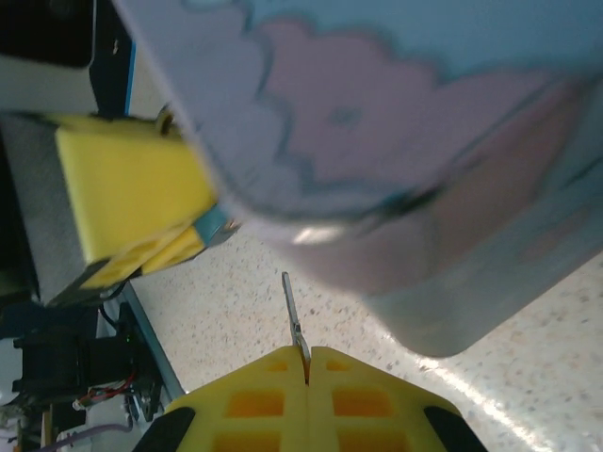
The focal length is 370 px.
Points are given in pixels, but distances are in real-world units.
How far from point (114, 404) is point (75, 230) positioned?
612 mm

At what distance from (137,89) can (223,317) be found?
447mm

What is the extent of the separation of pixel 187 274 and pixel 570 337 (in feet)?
1.136

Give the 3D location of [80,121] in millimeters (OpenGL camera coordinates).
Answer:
(-62, 30, -102)

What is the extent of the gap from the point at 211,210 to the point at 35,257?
0.059 meters

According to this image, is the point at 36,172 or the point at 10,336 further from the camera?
the point at 10,336

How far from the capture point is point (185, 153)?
9.2cm

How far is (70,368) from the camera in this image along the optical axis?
0.444 m

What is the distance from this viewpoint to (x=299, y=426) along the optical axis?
59mm

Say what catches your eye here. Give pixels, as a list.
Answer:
- key [293, 315]

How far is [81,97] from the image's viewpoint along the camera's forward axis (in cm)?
15.0

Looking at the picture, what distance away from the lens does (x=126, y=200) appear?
0.296 ft

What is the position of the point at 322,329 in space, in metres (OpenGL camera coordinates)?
(0.012, -0.060, -0.222)

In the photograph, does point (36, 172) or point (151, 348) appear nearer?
point (36, 172)

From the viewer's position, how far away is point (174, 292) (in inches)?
16.63

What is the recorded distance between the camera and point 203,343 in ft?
1.171

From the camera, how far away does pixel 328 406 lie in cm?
6.4

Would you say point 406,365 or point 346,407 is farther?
point 406,365
